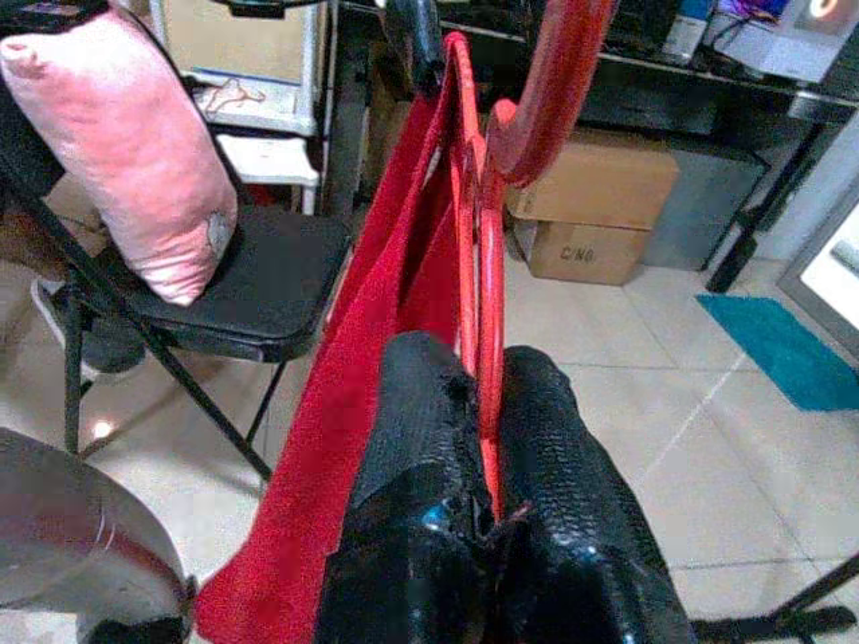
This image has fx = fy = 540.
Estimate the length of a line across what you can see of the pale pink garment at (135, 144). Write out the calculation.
True size ≈ 19.8 cm
Edges: (81, 182), (192, 106)
Apparent size = √((192 - 81)² + (182 - 106)²) = 135 px
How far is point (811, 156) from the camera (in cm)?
150.5
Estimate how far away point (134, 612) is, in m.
0.452
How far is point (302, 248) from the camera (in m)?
0.978
